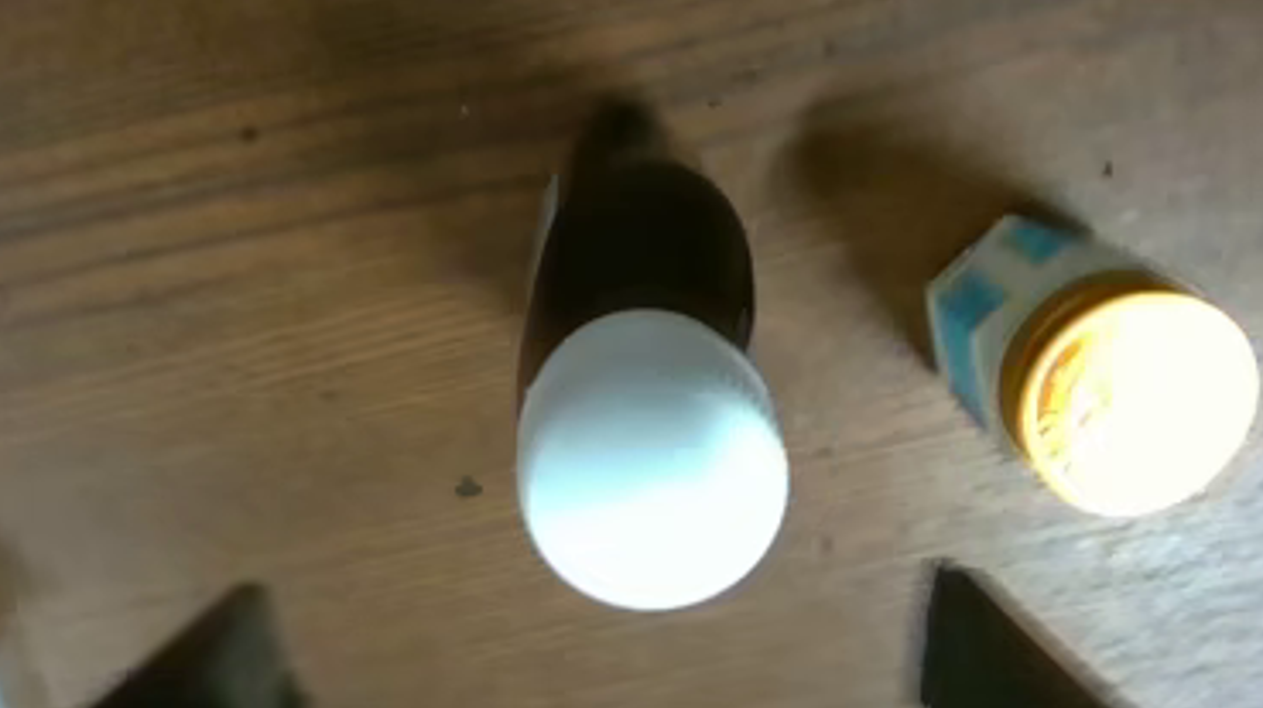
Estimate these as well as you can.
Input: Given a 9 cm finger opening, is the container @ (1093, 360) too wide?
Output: no
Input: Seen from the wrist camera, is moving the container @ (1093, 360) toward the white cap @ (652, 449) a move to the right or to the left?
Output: left
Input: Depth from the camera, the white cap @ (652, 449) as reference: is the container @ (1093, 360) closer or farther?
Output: farther
